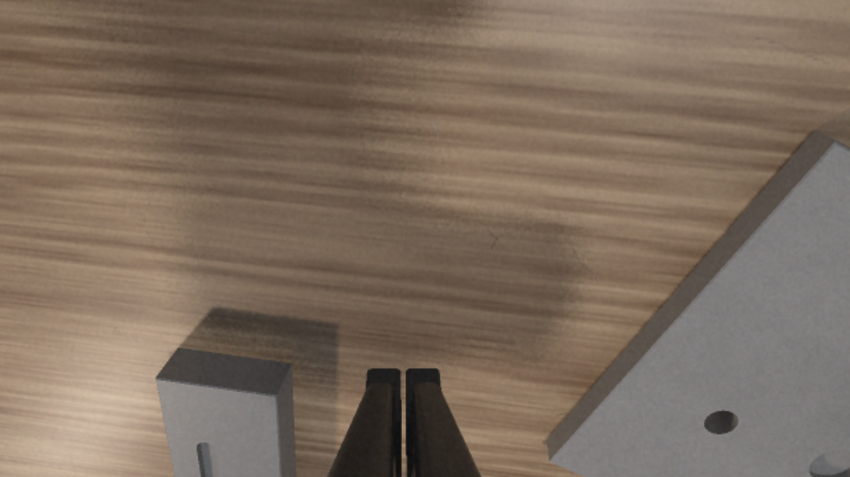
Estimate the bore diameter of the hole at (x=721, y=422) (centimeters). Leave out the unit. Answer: 1
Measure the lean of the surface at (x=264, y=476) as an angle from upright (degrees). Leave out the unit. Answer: 90
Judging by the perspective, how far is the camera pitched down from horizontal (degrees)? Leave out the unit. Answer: 62
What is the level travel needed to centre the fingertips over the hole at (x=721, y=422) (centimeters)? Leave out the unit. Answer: 11
